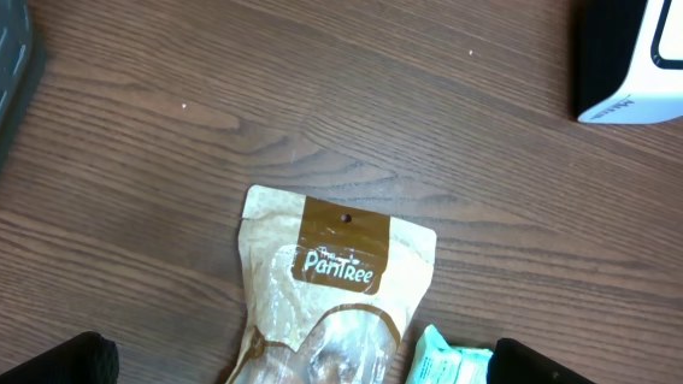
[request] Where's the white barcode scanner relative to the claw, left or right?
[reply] right
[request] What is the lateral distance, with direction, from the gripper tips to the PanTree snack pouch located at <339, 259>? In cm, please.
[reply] right 3.0 centimeters
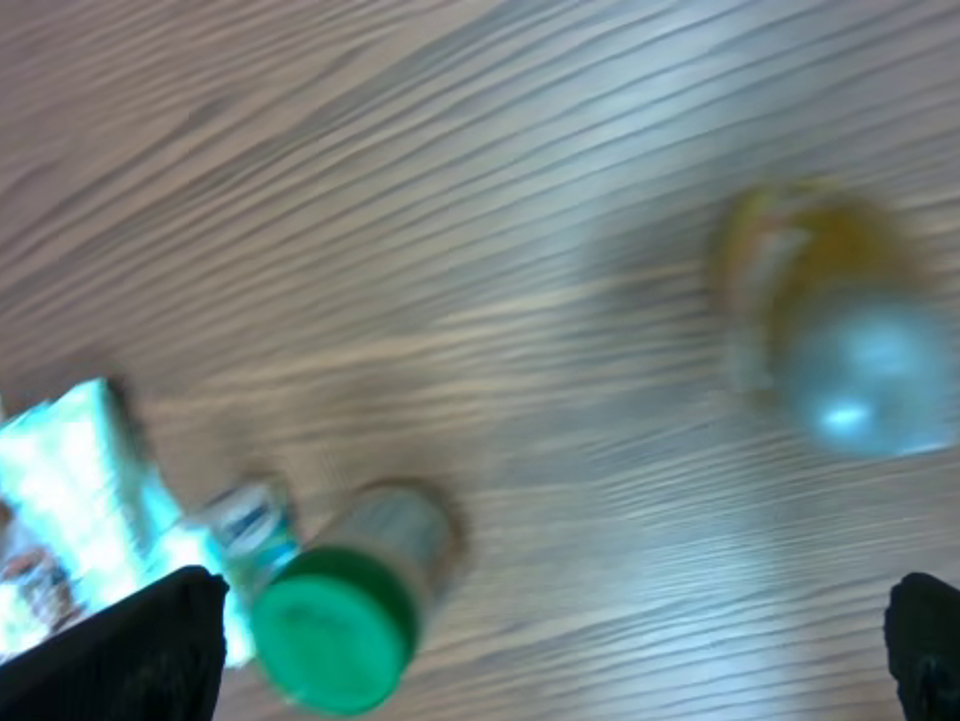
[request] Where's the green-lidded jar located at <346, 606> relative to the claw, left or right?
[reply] left
